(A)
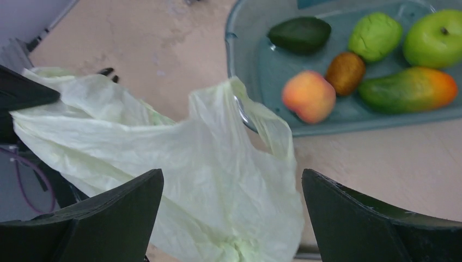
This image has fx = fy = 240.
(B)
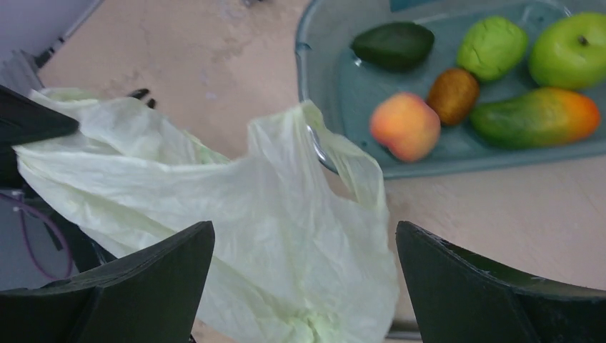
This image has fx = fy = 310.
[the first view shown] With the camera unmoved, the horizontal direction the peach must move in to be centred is left.
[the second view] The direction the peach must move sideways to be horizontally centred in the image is left.
